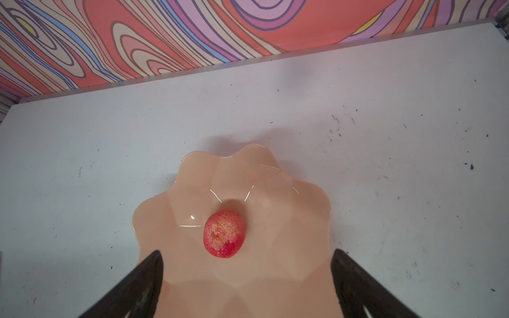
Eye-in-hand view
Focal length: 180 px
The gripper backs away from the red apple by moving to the right.
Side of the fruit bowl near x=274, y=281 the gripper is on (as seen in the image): left
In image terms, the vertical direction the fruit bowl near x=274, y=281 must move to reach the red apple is up.
